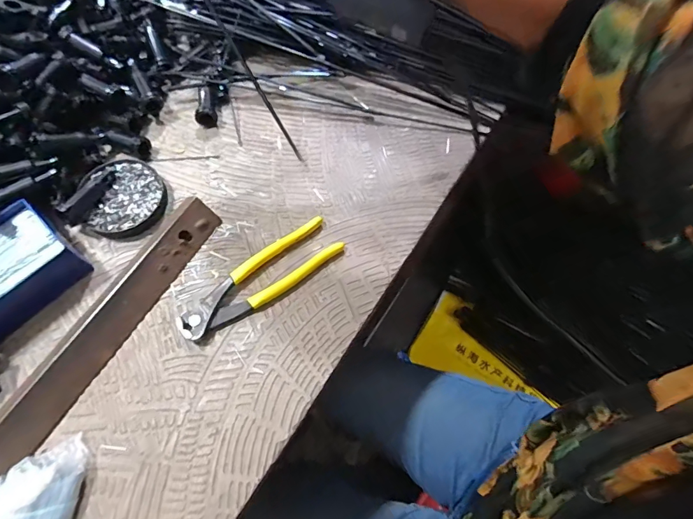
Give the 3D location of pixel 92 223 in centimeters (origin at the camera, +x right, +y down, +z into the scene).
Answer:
(-25.3, -3.6, 41.5)

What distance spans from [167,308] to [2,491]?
0.175 metres

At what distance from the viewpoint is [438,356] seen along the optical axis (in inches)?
47.09

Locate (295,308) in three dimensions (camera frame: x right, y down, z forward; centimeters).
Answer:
(-4.9, 4.7, 39.8)

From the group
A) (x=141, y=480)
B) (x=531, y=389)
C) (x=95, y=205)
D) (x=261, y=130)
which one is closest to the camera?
(x=141, y=480)

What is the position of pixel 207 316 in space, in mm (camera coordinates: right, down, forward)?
(-127, 52, 379)

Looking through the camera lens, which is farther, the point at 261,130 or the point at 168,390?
the point at 261,130

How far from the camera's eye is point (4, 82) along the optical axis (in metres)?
0.430

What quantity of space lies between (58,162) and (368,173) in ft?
1.048

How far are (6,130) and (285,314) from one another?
333 mm

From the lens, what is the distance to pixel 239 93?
506 millimetres

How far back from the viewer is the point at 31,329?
15.17 inches

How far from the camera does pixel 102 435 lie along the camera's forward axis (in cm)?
35.1

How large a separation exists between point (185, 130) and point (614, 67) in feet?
1.373

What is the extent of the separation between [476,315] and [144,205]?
1.019 m

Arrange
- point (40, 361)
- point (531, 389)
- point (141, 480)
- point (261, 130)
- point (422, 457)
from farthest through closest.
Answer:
point (531, 389), point (422, 457), point (261, 130), point (40, 361), point (141, 480)

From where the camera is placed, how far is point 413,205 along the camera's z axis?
1.471ft

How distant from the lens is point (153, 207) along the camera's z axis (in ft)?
1.408

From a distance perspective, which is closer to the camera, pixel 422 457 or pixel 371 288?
pixel 371 288

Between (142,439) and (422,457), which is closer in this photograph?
(142,439)

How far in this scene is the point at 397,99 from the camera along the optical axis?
19.92 inches

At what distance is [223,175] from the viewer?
1.494ft

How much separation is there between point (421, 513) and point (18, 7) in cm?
75.9
